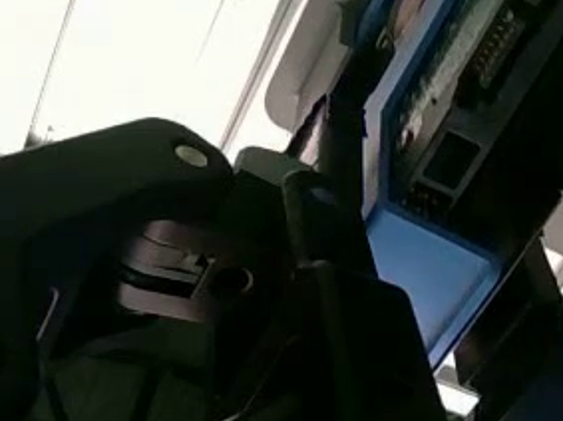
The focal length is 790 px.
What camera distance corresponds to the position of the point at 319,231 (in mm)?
109

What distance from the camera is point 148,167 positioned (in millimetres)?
106

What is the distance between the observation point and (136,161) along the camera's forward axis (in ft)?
0.349

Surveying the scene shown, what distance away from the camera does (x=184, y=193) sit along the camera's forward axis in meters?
0.107

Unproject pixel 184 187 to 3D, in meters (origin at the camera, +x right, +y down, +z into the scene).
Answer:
(-0.013, -0.003, 0.107)

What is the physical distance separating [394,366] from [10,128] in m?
0.238

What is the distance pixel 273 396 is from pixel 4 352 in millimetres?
33

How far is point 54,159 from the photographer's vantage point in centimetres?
10.1

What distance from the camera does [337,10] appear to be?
0.254 meters

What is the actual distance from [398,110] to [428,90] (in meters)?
0.011

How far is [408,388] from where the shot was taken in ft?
0.269

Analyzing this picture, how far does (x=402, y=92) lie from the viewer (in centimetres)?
13.4

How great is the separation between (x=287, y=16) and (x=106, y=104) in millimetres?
72

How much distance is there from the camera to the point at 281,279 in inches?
4.52

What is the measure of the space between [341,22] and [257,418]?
0.612ft

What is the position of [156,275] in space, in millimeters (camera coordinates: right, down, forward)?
(-17, 9, 113)

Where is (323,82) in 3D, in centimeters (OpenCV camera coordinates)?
(1.4, -4.1, 25.5)

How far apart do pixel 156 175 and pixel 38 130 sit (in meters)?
0.201
